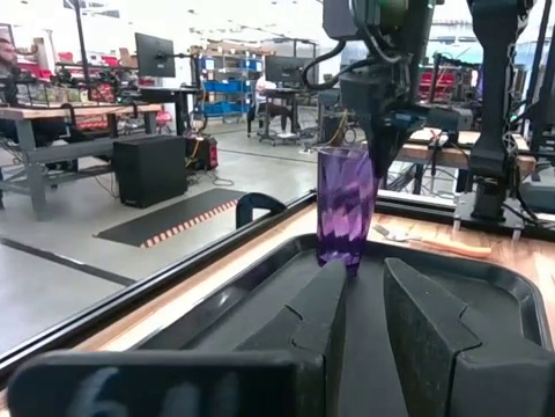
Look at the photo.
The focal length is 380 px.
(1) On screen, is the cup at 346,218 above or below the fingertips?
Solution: In the shot, the cup at 346,218 is above the fingertips.
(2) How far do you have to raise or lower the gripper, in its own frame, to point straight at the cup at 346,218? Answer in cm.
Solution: The gripper should go 12 cm down.
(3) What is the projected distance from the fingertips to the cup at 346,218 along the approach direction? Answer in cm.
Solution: 36 cm more.
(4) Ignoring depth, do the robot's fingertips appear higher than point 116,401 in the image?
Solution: Yes.
